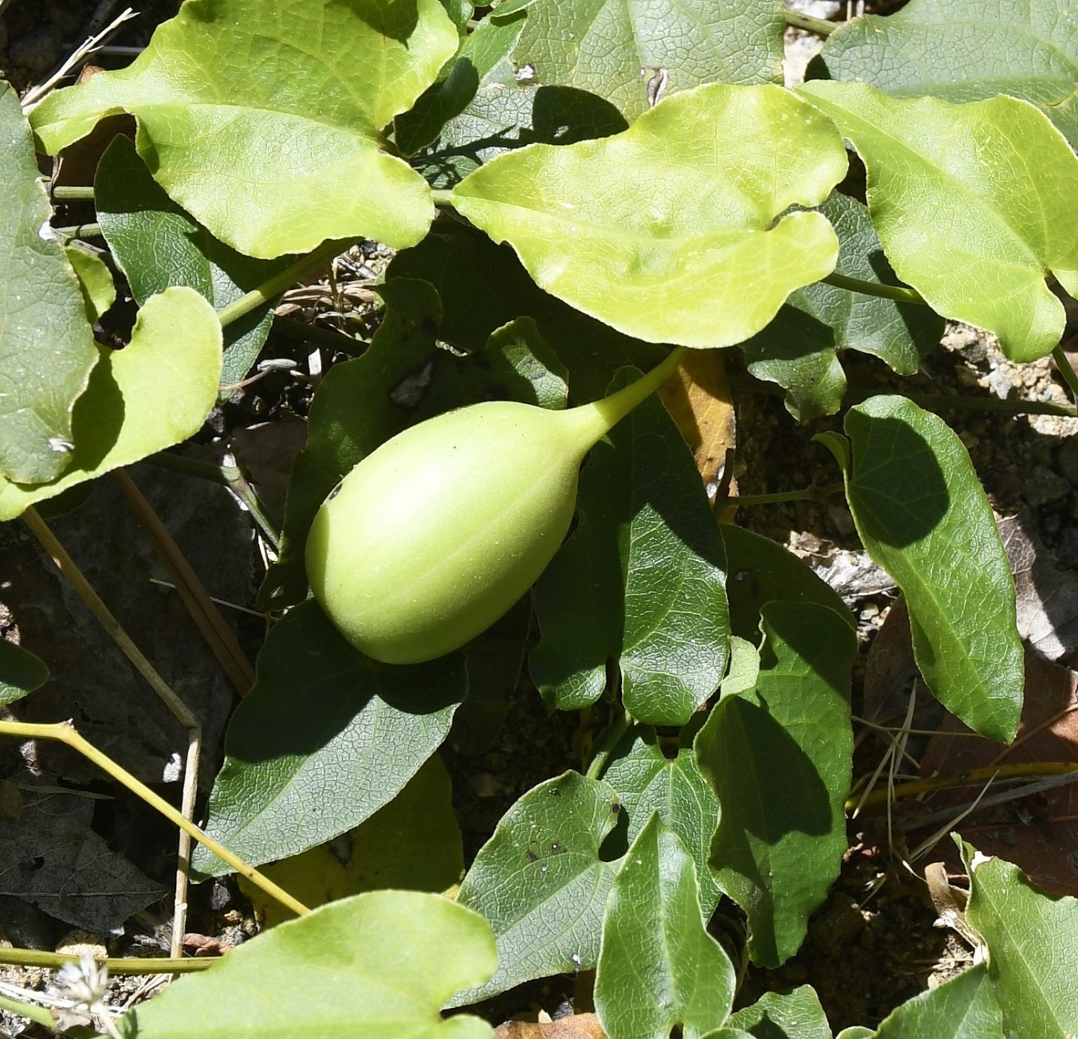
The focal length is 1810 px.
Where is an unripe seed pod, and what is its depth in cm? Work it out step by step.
Location: (455, 522)
Edge pixels: (332, 619), (678, 350)
Size in pixels = sqrt((678 - 332)^2 + (619 - 350)^2) = 438 px
Physical size ≈ 5.4 cm
Depth = focal length * physical size / size in pixels = 1810 * 5.4 / 438 = 22.3 cm
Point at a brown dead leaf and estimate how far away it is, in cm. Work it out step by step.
Location: (703, 412)
Edge pixels: (692, 350), (713, 498)
Size in pixels = sqrt((713 - 692)^2 + (498 - 350)^2) = 149 px
Physical size ≈ 2.2 cm
Depth = focal length * physical size / size in pixels = 1810 * 2.2 / 149 = 26.7 cm
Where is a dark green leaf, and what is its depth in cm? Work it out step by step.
Location: (783, 774)
Edge pixels: (763, 965), (802, 602)
Size in pixels = sqrt((802 - 763)^2 + (965 - 602)^2) = 365 px
Physical size ≈ 4.8 cm
Depth = focal length * physical size / size in pixels = 1810 * 4.8 / 365 = 23.8 cm
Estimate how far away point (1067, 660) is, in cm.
28.3
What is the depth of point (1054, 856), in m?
0.272
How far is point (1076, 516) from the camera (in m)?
0.294
